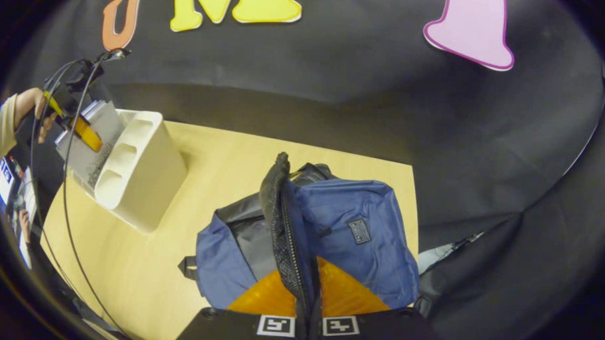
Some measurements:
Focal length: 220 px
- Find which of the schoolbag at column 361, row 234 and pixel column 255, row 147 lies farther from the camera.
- It would be pixel column 255, row 147.
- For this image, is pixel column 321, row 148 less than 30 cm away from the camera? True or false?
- false
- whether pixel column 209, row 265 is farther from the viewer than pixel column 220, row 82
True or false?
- false
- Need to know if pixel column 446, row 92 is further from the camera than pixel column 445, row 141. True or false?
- false
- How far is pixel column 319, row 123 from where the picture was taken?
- Somewhere near 50.0 cm.
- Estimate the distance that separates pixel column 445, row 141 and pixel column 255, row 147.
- My estimate is 47.7 cm.
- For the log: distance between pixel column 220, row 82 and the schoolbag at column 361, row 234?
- I'd say 48.9 cm.
